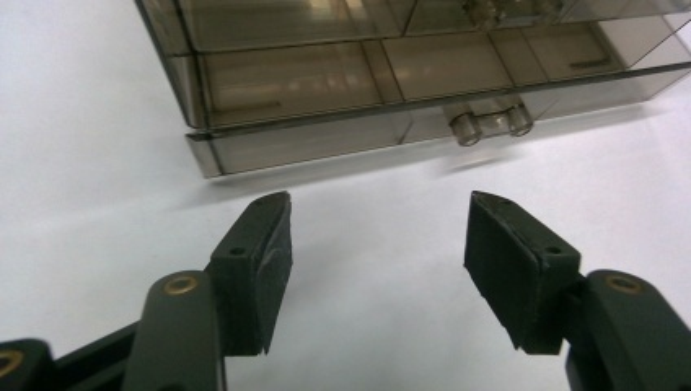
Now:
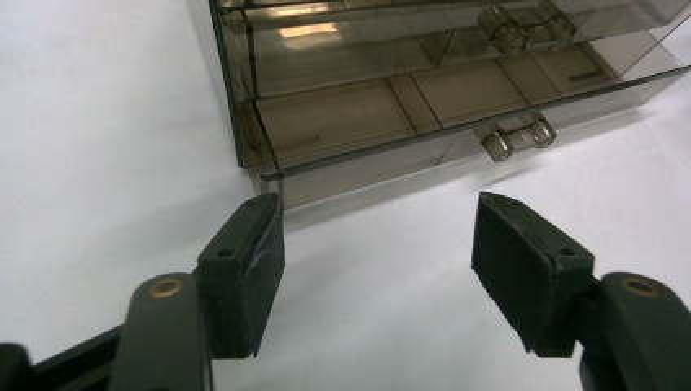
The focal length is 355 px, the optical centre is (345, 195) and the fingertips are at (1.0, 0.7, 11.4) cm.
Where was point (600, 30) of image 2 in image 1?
[616, 9]
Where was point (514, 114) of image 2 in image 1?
[486, 95]
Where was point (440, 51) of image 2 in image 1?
[406, 16]
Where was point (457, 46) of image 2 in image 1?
[425, 12]
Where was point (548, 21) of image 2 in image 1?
out of view
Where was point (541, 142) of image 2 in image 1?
[517, 130]
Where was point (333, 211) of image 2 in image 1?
[280, 181]
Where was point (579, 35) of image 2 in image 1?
[578, 12]
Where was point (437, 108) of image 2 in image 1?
[403, 80]
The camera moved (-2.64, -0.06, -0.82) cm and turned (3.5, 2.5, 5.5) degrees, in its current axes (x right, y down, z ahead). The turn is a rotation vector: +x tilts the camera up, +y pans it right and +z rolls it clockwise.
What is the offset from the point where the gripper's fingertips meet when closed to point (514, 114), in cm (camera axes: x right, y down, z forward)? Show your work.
Match in image 1: (486, 95)
Lens distortion: small
Without the rotation = (486, 95) rotated by (-3.5, -2.5, -5.5) degrees = (457, 108)
Shift in x = 457 - 514 = -57 px
Pixels from centre = 457 - 345 = 112 px
Depth = (focal length × move right - pixels from centre × move ahead) / shift = (355 × (-2.64) - 112 × (-0.82)) / (-57) = (-937.2 - (-91.84)) / (-57) = -845.36 / (-57) = 14.8 cm
Right of the camera = (x - centre x) × depth / focal length = (514 - 345) × 14.8 / 355 = 7.0 cm
Down from the camera = (y - centre y) × depth / focal length = (114 - 195) × 14.8 / 355 = -3.4 cm
Offset = (right, down, depth) - fingertips = (7.0, -3.4, 14.8) - (1.0, 0.7, 11.4) = (6.0, -4.1, 3.4) cm
Between the fingers? no
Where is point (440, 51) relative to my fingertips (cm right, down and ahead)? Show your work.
Match in image 1: (406, 16)
Lens distortion: small
Without the rotation = (406, 16) rotated by (-3.5, -2.5, -5.5) degrees = (373, 39)
Shift in x = 373 - 440 = -67 px
Pixels from centre = 373 - 345 = 28 px
Depth = (focal length × move right - pixels from centre × move ahead) / shift = (355 × (-2.64) - 28 × (-0.82)) / (-67) = (-937.2 - (-22.96)) / (-67) = -914.24 / (-67) = 13.6 cm
Right of the camera = (x - centre x) × depth / focal length = (440 - 345) × 13.6 / 355 = 3.6 cm
Down from the camera = (y - centre y) × depth / focal length = (51 - 195) × 13.6 / 355 = -5.5 cm
Offset = (right, down, depth) - fingertips = (3.6, -5.5, 13.6) - (1.0, 0.7, 11.4) = (2.6, -6.2, 2.2) cm
Between the fingers? no
